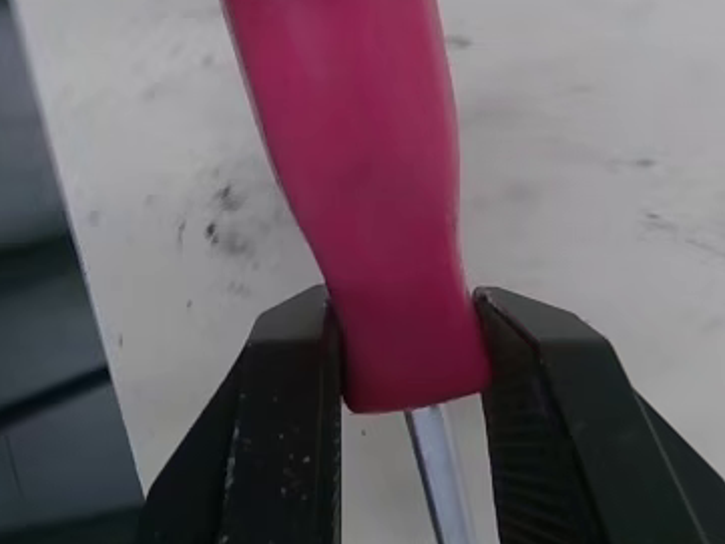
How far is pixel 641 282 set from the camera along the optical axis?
0.161 meters

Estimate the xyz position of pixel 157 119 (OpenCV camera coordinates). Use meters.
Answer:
(-0.044, -0.033, 0.166)

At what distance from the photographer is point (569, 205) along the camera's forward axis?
16.0 cm

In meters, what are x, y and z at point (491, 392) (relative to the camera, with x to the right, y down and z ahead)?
(0.015, 0.014, 0.092)

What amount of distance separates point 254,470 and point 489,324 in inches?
1.41

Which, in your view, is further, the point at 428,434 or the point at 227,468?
the point at 428,434

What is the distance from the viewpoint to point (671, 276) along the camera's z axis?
161 mm

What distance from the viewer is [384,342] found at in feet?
0.286

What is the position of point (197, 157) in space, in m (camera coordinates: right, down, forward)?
(-0.035, -0.024, 0.166)

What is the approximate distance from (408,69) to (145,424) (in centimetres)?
12.1

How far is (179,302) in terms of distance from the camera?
0.170 metres

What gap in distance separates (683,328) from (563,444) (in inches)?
4.17

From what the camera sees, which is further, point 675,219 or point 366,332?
point 675,219

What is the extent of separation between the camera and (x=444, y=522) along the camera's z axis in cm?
10.6

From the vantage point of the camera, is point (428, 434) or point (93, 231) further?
point (93, 231)

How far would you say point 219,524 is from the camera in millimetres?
61

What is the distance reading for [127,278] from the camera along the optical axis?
17.1cm

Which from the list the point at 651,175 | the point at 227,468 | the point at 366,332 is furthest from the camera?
the point at 651,175

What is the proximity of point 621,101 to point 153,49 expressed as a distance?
98 mm

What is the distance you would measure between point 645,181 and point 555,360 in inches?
3.79

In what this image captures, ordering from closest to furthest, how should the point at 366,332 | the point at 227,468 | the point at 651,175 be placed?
the point at 227,468 → the point at 366,332 → the point at 651,175

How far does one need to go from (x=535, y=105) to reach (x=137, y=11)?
0.281 feet

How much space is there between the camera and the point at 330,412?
72 mm
